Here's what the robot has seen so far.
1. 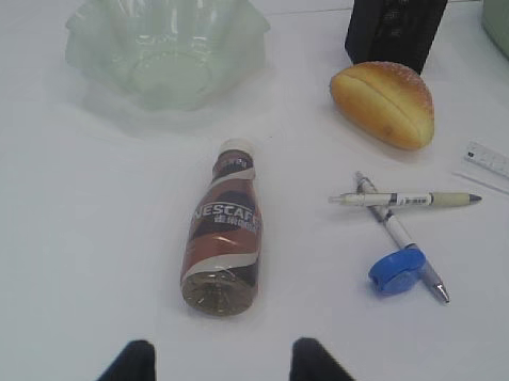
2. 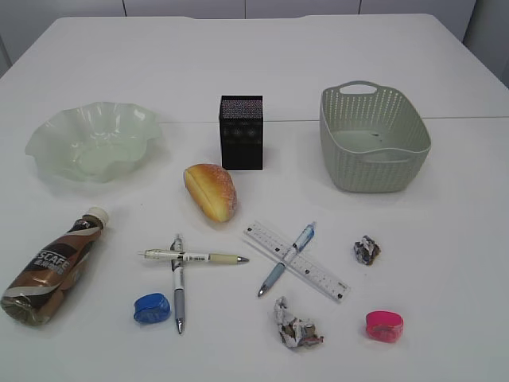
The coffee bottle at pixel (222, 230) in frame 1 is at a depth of 39 cm.
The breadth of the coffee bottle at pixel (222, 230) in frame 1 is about 6 cm.
